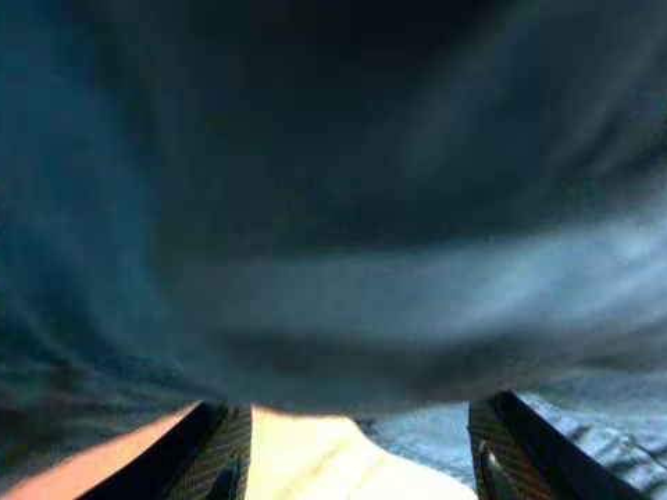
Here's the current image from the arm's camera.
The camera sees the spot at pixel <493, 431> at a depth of 7.7 cm.
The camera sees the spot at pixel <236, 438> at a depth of 8.5 cm.
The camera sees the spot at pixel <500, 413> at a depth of 7.5 cm.
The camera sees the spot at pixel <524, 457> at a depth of 6.4 cm.
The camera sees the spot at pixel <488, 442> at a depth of 8.0 cm.
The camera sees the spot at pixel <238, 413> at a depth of 8.7 cm.
